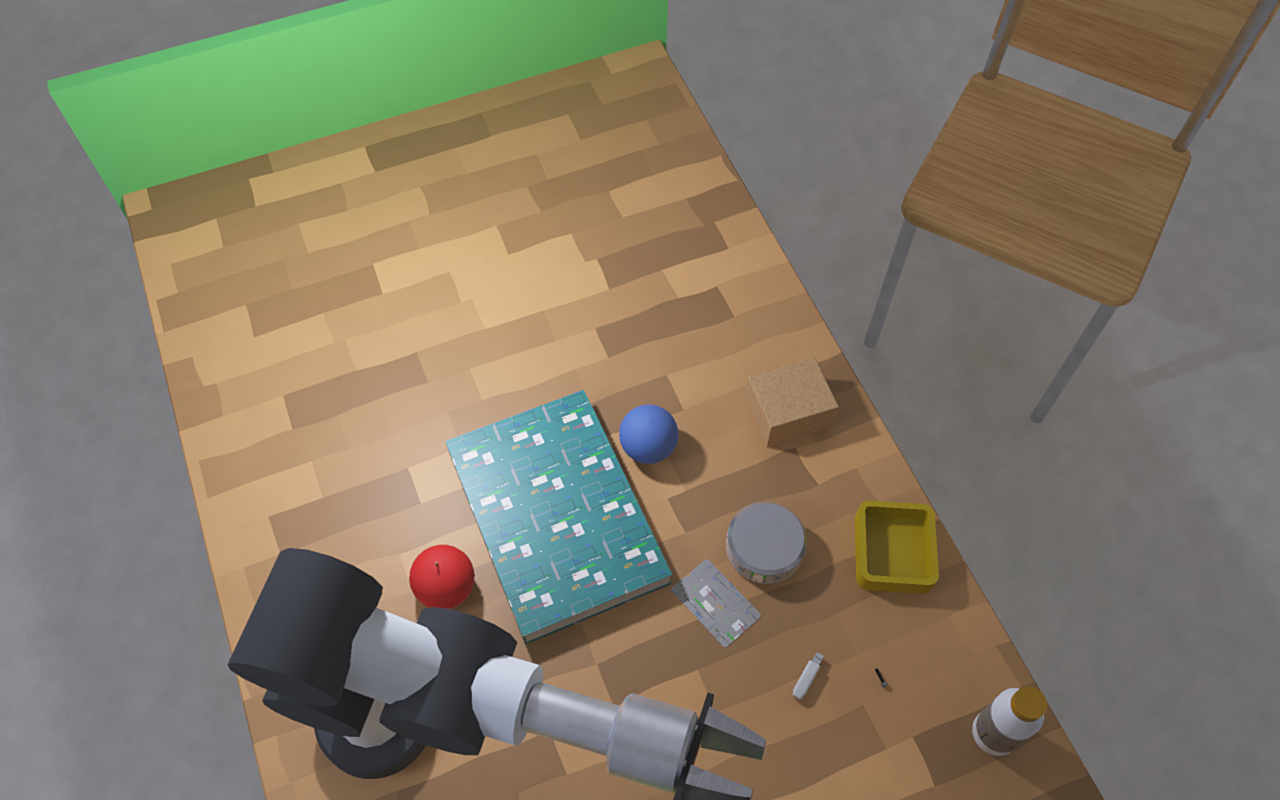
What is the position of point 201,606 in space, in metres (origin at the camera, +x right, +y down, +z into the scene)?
(-0.838, 0.395, 2.169)

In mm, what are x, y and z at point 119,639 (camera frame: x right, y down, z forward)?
(-980, 451, 2136)

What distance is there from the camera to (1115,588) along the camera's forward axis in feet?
7.21

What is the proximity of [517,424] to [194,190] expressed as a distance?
57.3 centimetres

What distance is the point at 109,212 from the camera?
8.650ft

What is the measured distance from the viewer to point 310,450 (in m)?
1.30

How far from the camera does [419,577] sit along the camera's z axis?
3.816 feet

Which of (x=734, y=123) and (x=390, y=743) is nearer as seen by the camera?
(x=390, y=743)

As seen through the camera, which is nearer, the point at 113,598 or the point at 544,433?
the point at 544,433

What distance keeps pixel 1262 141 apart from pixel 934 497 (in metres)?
1.32

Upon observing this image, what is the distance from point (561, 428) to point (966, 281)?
5.069 ft

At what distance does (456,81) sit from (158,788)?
135.1 cm

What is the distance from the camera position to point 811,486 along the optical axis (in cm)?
127.9

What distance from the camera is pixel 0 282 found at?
2.54m

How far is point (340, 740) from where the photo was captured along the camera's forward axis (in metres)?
1.10

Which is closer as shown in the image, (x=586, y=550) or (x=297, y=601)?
(x=297, y=601)

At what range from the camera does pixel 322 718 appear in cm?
93.8
